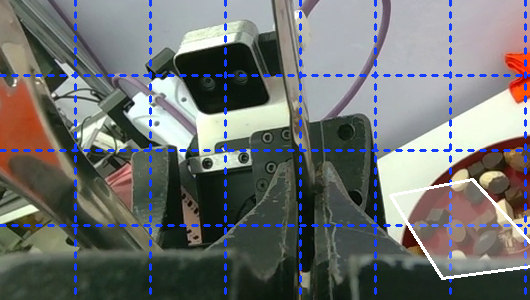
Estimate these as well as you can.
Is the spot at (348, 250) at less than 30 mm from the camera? No
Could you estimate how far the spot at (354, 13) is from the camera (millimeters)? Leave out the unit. 760
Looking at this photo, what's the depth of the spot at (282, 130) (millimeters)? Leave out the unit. 228
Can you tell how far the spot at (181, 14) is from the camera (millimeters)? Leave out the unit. 801
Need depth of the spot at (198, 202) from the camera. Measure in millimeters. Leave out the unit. 246
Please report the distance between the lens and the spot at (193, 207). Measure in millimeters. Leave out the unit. 244
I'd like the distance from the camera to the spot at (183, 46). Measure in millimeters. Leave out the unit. 237
